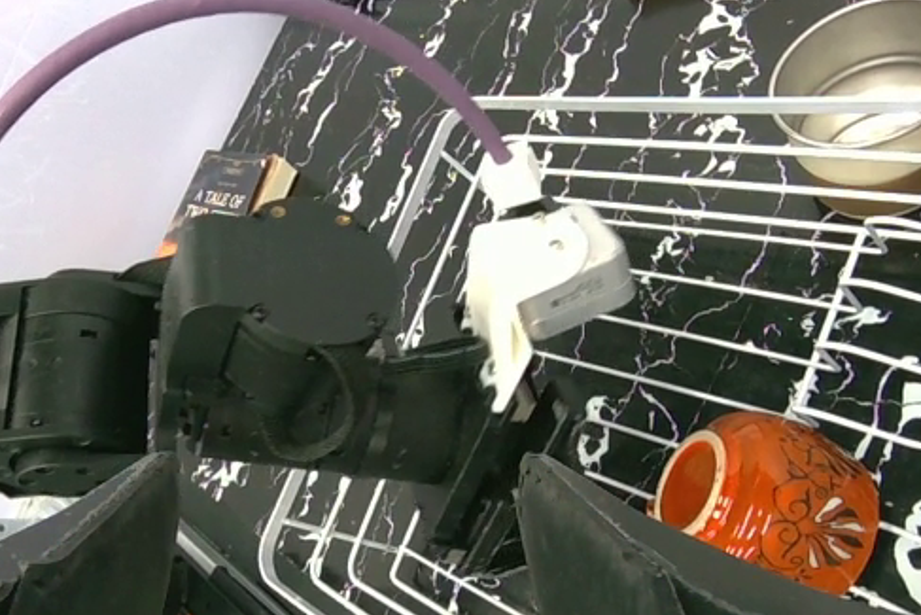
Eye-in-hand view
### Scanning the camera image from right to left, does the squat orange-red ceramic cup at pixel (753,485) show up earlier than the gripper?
Yes

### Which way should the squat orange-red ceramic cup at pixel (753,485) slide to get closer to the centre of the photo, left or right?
Left

